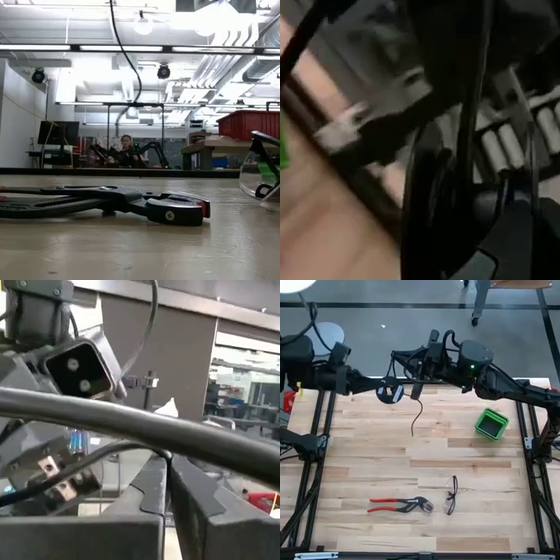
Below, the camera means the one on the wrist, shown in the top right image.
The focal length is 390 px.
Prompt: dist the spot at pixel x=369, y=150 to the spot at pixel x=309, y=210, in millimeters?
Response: The estimated distance from the spot at pixel x=309, y=210 to the spot at pixel x=369, y=150 is 148 mm.

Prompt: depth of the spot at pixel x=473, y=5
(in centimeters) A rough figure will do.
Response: Measured from the camera, the spot at pixel x=473, y=5 is 15 cm away.

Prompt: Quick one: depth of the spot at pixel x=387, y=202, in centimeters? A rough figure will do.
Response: Measured from the camera, the spot at pixel x=387, y=202 is 86 cm away.

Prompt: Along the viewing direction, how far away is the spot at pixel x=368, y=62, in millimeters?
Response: From the lens, the spot at pixel x=368, y=62 is about 2732 mm away.

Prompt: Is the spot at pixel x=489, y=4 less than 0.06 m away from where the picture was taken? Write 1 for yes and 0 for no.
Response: 0

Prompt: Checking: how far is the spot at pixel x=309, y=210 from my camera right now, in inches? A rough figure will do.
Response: Along the camera's viewing axis, the spot at pixel x=309, y=210 is 29 in out.

